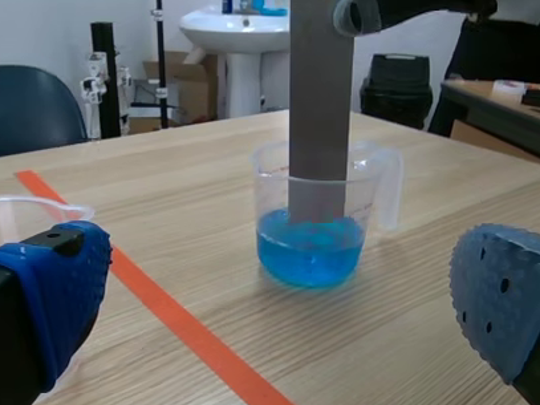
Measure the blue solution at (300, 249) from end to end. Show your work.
Actual span ≈ 7.1 cm
Edge pixels: (258, 244), (358, 256)
Span in the image = sqrt((358 - 258)^2 + (256 - 244)^2) = 101 px
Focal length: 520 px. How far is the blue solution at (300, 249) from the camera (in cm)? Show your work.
Distance = focal length * actual span / span in the image = 520 * 7.1 / 101 = 36.6 cm
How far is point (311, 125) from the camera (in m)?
0.333
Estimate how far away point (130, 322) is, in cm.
33.3
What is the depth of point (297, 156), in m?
0.342
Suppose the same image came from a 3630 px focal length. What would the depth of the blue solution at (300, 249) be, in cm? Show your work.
Distance = focal length * actual span / span in the image = 3630 * 7.1 / 101 = 255.2 cm
